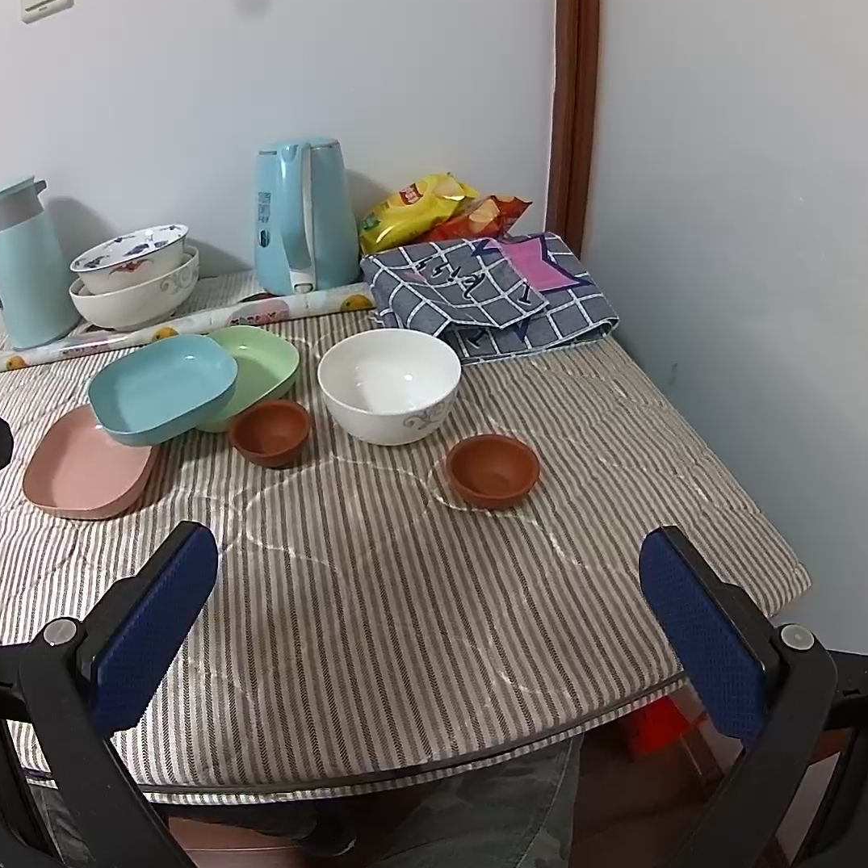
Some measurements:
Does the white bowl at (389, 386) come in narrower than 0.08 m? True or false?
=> False
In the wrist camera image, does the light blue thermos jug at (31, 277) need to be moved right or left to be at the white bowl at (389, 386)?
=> Right
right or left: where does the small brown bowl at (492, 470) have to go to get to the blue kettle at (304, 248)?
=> Left
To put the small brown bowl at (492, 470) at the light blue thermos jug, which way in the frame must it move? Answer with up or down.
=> Up
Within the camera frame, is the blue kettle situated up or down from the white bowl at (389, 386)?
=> Up
